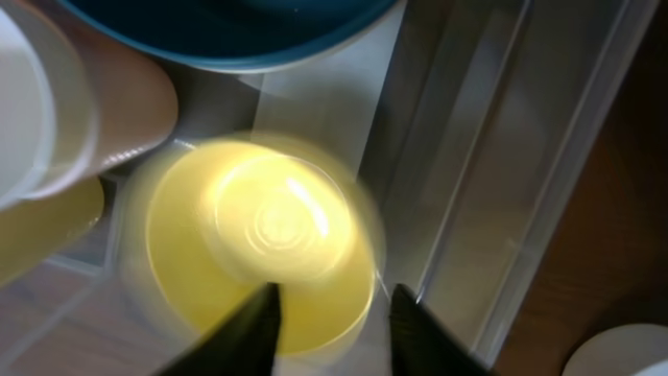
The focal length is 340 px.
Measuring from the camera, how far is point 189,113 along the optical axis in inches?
8.52

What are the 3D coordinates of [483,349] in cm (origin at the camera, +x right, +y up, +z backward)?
(11.0, -11.7, -24.2)

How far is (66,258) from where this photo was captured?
0.243 meters

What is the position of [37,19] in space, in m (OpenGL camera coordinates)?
(-0.099, 0.056, -0.113)

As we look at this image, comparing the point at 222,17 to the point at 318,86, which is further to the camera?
the point at 318,86

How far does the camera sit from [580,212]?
0.218 m

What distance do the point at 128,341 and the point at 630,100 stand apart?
379mm

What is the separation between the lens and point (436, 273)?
0.760ft

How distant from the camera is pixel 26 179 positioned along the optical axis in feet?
0.389

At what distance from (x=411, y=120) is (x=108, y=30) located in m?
0.160

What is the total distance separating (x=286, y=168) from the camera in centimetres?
19.2

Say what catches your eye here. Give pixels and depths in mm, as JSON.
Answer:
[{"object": "blurred yellow bowl", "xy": [261, 230], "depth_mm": 200}, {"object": "container wall", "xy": [491, 157], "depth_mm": 215}]

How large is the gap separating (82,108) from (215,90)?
0.310 ft

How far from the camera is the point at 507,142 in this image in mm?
213

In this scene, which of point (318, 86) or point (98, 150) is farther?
point (318, 86)

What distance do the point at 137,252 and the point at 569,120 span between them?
30.0 centimetres

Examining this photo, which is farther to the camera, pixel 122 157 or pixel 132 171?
pixel 132 171

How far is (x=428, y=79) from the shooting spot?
0.207m
